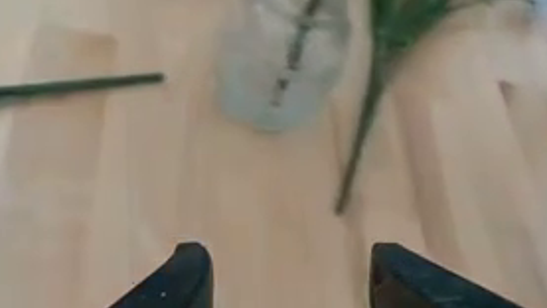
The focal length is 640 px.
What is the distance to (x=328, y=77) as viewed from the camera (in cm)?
36.7

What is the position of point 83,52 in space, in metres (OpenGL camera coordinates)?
(-0.114, 0.061, -0.379)

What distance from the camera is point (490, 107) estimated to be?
0.471m

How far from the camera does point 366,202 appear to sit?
0.377 m

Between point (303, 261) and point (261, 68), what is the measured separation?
0.351ft

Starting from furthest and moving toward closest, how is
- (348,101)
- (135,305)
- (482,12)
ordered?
(482,12), (348,101), (135,305)

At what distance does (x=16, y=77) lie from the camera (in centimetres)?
35.1

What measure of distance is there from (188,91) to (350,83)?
0.116m

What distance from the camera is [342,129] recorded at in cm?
40.9

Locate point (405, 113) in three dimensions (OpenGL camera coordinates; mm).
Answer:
(88, 27, -438)

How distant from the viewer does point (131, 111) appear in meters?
0.362

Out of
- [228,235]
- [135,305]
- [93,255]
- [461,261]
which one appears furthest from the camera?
[461,261]

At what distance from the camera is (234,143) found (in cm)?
37.3

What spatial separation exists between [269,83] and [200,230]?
0.091m

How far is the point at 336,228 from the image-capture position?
1.175ft

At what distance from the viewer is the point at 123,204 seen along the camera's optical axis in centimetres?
32.3

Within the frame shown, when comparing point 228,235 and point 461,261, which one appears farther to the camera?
point 461,261

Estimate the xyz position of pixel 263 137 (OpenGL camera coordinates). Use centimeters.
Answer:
(-0.7, 1.0, -38.2)

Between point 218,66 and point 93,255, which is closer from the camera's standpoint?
point 93,255

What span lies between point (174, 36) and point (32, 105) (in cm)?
10.9

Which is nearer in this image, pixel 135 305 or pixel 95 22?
pixel 135 305

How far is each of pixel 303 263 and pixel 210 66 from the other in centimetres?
14.4

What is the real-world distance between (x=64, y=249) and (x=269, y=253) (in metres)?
0.104
